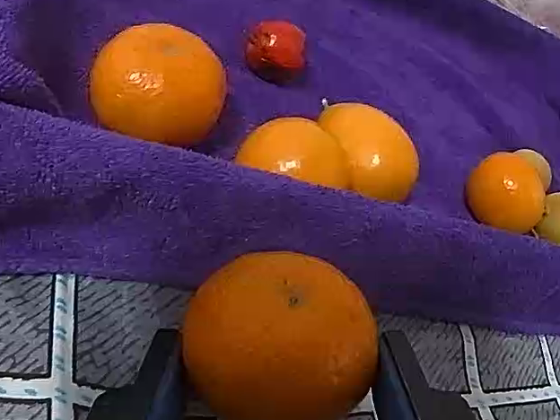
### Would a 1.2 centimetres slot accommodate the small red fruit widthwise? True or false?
false

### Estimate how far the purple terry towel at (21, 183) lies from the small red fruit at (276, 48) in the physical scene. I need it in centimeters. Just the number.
11.9

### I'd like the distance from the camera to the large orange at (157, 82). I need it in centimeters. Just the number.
14.7

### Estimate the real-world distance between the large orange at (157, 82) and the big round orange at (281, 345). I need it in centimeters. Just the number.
8.2

